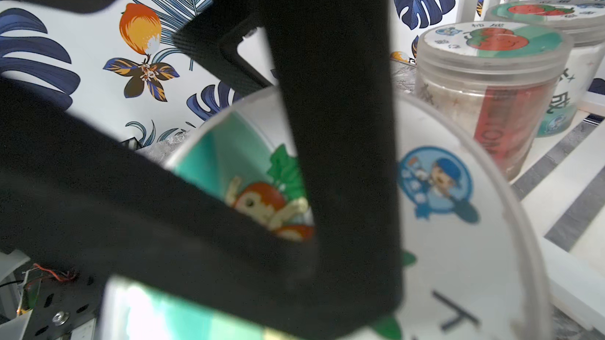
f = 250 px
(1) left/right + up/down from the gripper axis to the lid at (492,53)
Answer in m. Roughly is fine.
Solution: Right: 0.09 m and up: 0.07 m.
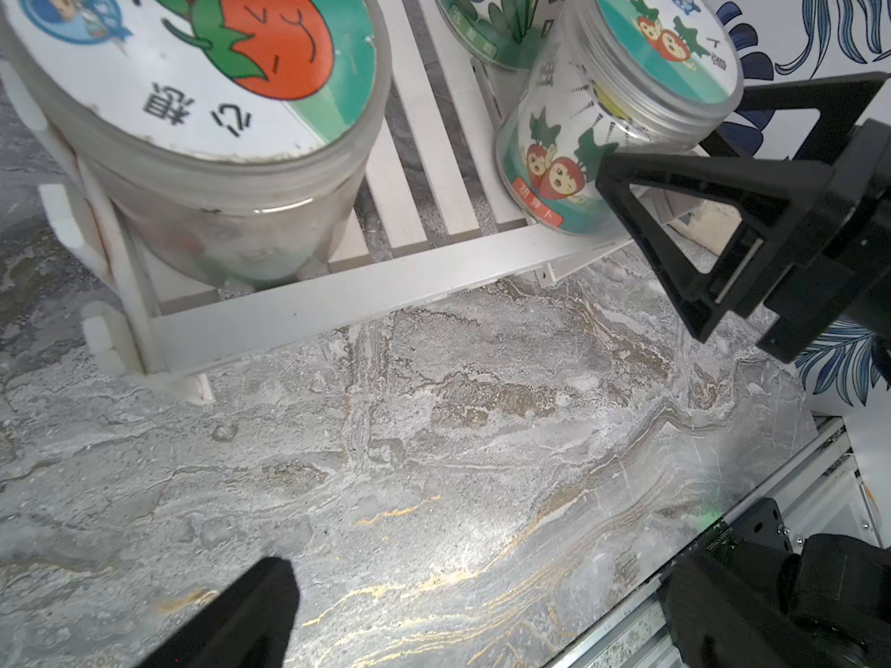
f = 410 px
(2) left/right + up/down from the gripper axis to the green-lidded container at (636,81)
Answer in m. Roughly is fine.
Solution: Right: 0.06 m and up: 0.10 m.
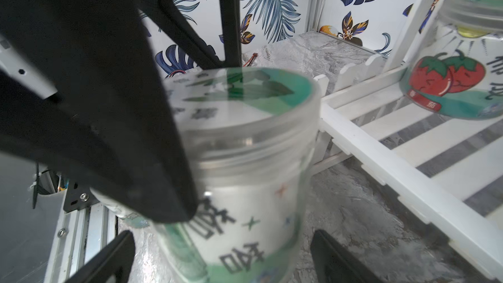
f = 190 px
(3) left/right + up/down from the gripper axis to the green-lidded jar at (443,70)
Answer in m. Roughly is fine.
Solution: Right: 0.20 m and up: 0.06 m.
